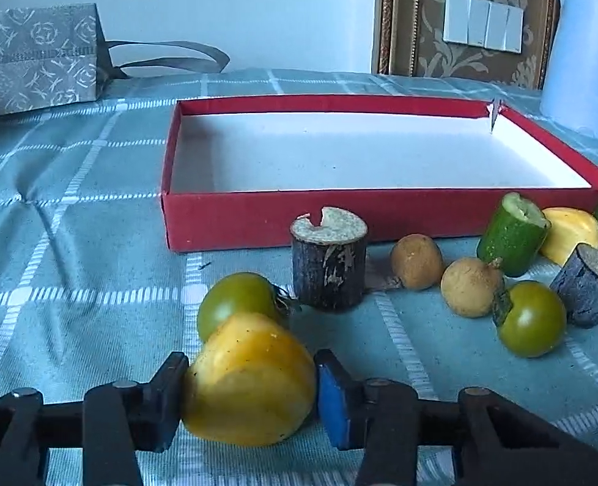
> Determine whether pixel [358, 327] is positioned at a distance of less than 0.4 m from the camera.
Yes
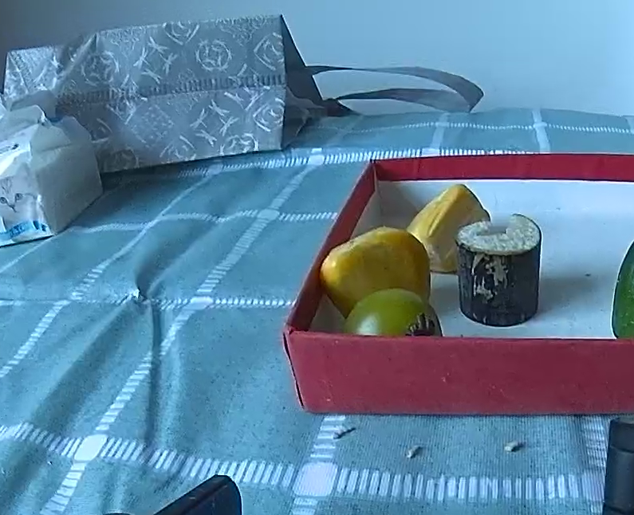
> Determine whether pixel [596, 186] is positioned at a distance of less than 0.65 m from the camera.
Yes
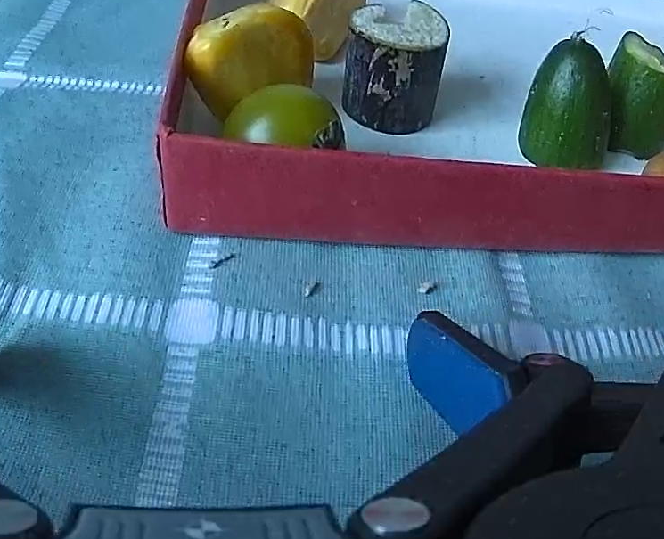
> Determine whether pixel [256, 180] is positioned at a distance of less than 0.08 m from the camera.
No
